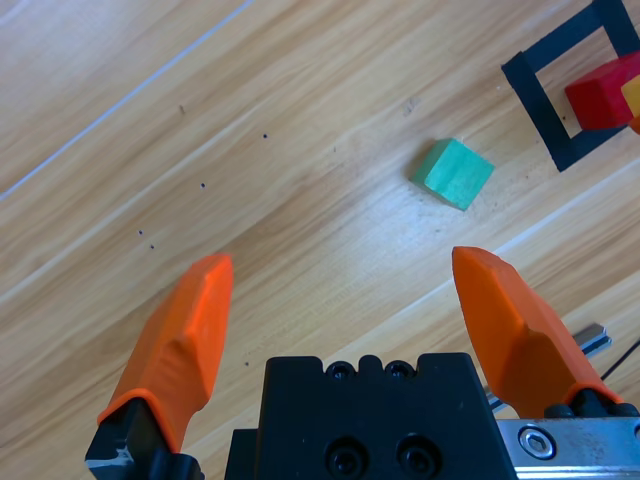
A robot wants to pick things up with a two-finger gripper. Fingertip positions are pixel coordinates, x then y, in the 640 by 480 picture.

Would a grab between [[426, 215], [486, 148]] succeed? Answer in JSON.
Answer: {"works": true}

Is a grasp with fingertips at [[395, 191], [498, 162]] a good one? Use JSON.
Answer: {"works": true}

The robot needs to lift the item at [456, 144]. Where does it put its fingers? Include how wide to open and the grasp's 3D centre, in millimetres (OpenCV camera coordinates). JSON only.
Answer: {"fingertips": [[419, 216], [474, 131]], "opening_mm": 81, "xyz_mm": [104, -56, 322]}

